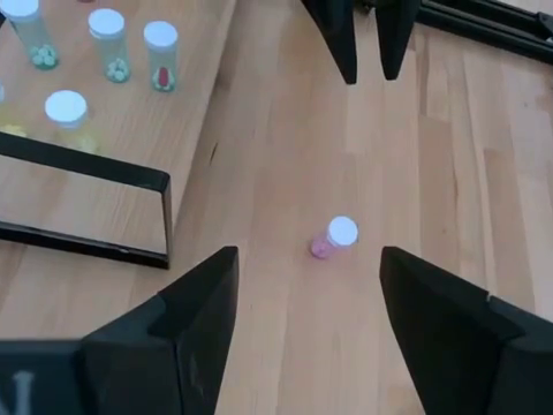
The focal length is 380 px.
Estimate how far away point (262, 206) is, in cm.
38.6
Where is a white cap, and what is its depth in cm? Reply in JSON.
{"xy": [65, 103], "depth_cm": 26.1}
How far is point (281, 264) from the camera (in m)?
0.368
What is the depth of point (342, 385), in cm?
33.9
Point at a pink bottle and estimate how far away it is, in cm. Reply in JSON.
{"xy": [339, 236], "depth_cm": 32.4}
